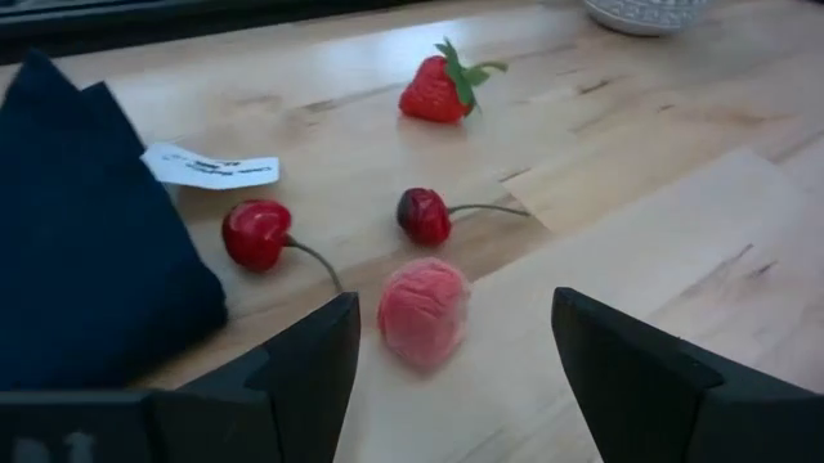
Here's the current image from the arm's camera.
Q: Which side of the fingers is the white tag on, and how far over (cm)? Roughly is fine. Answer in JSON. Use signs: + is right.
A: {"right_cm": -10}
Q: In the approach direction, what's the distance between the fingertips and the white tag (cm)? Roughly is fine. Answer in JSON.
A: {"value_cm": 6}
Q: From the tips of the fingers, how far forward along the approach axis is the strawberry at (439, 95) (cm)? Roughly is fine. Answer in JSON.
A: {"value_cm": 11}
